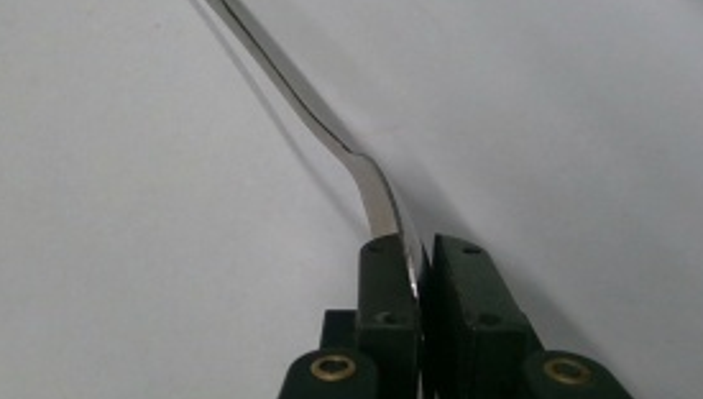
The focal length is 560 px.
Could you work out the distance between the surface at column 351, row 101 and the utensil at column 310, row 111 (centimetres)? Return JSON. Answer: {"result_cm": 1.0}
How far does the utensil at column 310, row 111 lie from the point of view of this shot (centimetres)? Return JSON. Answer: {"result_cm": 13.4}
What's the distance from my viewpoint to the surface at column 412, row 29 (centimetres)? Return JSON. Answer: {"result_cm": 13.6}
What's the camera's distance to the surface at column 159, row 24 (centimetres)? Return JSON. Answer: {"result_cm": 15.4}
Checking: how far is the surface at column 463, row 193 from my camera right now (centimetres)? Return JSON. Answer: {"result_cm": 11.8}
